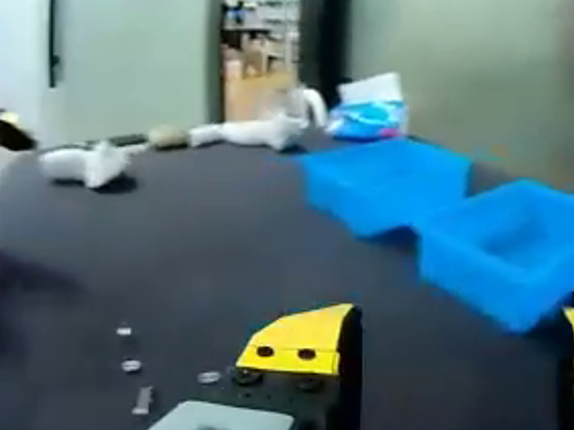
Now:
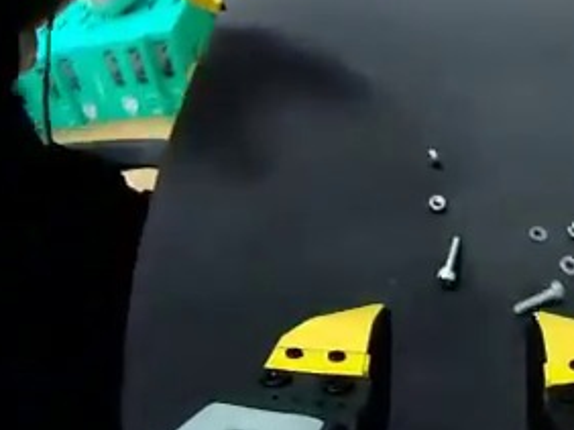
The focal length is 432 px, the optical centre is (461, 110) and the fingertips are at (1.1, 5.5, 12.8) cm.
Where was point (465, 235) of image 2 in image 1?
[156, 387]
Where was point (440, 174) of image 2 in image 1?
[134, 345]
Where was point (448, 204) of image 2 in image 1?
[142, 365]
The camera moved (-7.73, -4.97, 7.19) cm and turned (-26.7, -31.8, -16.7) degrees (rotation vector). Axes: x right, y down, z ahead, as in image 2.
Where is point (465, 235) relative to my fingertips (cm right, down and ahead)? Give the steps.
Match in image 1: (156, 387)
Lens distortion: too large to triangulate
Depth ≈ 21.1 cm
Right of the camera ≈ 0.2 cm
Down from the camera ≈ 6.3 cm
From the fingertips = (right, down, depth) - fingertips = (0.2, 6.3, 21.1) - (1.1, 5.5, 12.8) = (-0.9, 0.8, 8.3) cm
Between the fingers? no
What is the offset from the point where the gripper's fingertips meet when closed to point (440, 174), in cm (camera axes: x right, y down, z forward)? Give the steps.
Match in image 1: (134, 345)
Lens distortion: too large to triangulate
Depth ≈ 23.8 cm
Right of the camera = (x - centre x) × depth / focal length = (440 - 461) × 23.8 / 432 = -1.2 cm
Down from the camera = (y - centre y) × depth / focal length = (174 - 110) × 23.8 / 432 = 3.5 cm
From the fingertips = (right, down, depth) - fingertips = (-1.2, 3.5, 23.8) - (1.1, 5.5, 12.8) = (-2.3, -2.0, 11.0) cm
Between the fingers? no
